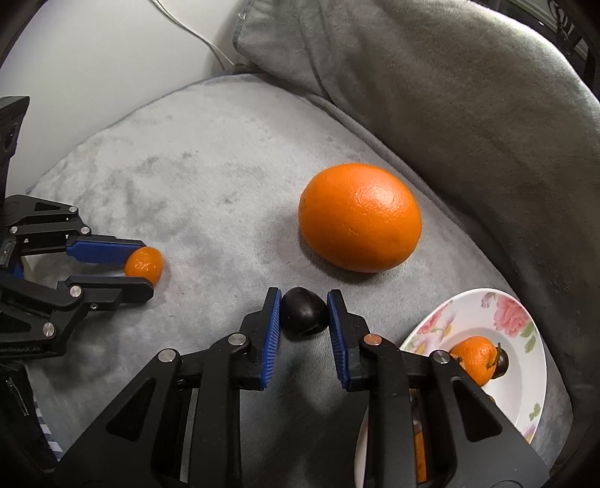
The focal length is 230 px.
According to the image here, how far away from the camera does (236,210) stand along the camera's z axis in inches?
6.65

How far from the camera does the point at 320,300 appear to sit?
0.114 m

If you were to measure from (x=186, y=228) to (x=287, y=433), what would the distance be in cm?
15.2

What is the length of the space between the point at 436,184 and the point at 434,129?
2.25 inches

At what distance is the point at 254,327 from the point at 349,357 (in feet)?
0.135

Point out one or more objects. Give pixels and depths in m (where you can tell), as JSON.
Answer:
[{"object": "white cable", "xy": [195, 33]}, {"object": "big orange", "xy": [359, 222], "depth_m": 0.113}, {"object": "dark round fruit", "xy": [305, 313], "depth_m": 0.106}, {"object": "flowered plate", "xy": [498, 311]}, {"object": "cushion", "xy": [187, 169], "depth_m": 0.187}]

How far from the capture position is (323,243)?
0.419ft

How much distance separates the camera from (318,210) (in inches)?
4.83

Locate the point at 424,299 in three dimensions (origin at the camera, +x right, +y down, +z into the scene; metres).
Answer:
(0.088, 0.045, 0.144)

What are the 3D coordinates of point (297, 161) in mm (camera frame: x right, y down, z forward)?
(-3, -68, 202)

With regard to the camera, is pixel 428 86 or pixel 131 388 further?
pixel 428 86

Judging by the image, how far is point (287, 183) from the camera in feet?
0.615

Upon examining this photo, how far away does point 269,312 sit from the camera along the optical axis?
97 mm

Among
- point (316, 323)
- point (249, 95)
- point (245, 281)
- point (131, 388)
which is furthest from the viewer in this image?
point (249, 95)

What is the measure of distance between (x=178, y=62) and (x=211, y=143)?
0.210m

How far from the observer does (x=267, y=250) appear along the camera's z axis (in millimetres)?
154

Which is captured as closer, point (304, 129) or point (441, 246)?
point (441, 246)

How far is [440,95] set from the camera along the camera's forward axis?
0.451 ft
